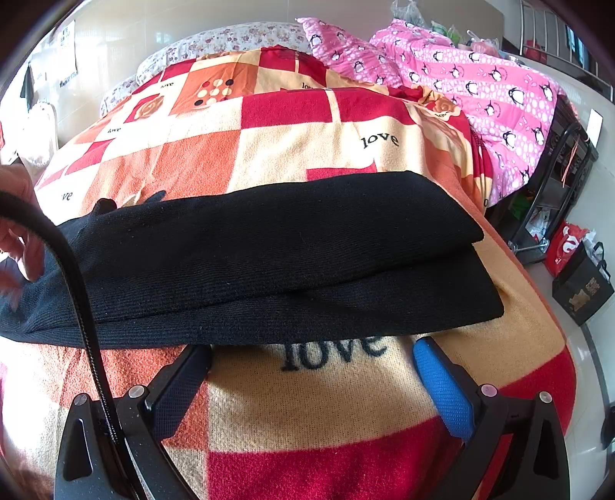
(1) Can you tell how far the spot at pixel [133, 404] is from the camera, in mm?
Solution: 54 millimeters
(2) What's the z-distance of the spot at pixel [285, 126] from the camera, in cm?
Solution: 27.1 centimeters
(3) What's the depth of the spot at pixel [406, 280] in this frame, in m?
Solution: 0.108 meters
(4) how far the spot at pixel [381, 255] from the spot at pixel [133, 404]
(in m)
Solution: 0.119 meters
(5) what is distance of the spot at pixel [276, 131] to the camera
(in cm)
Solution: 26.8 centimeters
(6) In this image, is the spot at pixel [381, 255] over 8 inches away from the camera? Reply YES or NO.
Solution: NO
